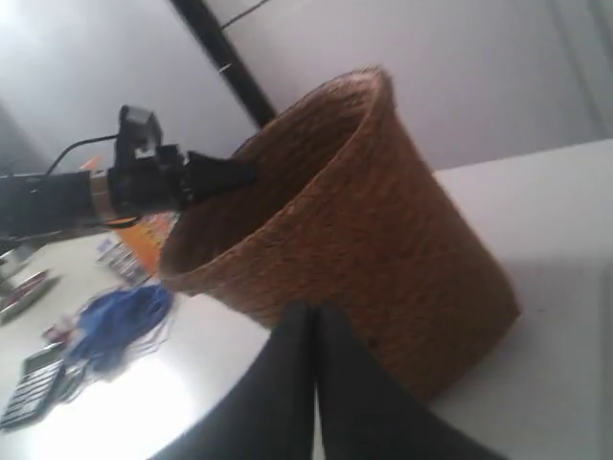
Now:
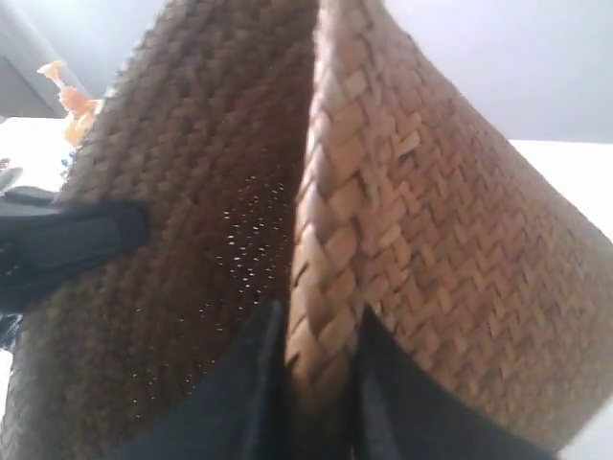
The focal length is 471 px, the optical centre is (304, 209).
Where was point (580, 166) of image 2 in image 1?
[489, 183]
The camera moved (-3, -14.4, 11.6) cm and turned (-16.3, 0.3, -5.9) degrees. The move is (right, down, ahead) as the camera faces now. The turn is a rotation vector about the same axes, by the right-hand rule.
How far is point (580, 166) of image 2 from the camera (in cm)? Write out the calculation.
In image 1: (489, 183)
Lens distortion: small
Without the rotation = (489, 183) rotated by (16.3, -0.3, 5.9) degrees = (505, 64)
Disparity in y = 64 - 166 = -102 px
Pixels from centre = 64 - 209 = -145 px
Depth = (focal length · move down - pixels from centre · move ahead) / disparity = (471 · (-14.4) - (-145) · 11.6) / (-102) = (-6782.4 - (-1682)) / (-102) = -5100.4 / (-102) = 50.0 cm
